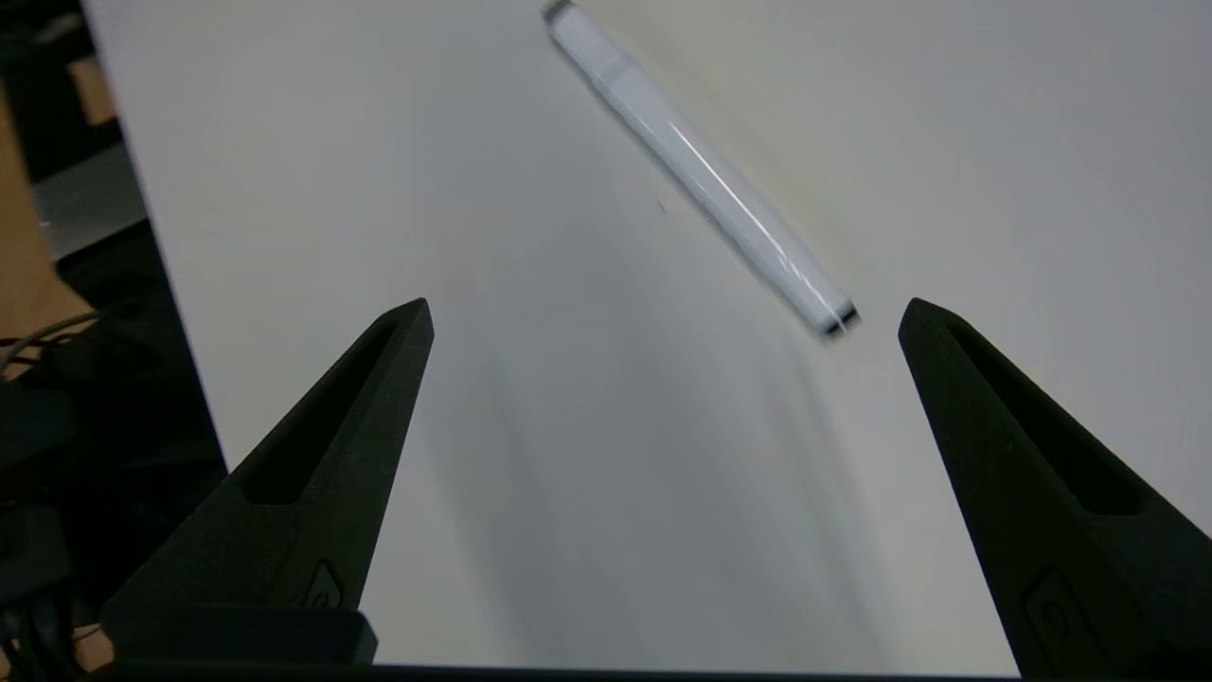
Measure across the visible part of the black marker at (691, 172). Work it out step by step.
Real size ≈ 1.7 cm
Edge pixels: (679, 183), (714, 152)
Size in the image = √((714 − 679)² + (183 − 152)²) = 47 px
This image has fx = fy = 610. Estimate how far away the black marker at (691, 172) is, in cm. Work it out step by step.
Depth = focal length × real size / size in the image = 610 × 1.7 / 47 = 22.1 cm
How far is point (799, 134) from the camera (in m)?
0.23
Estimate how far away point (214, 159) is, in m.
0.26
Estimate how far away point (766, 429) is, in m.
0.22
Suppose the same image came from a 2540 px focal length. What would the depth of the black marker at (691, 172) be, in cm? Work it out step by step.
Depth = focal length × real size / size in the image = 2540 × 1.7 / 47 = 91.9 cm
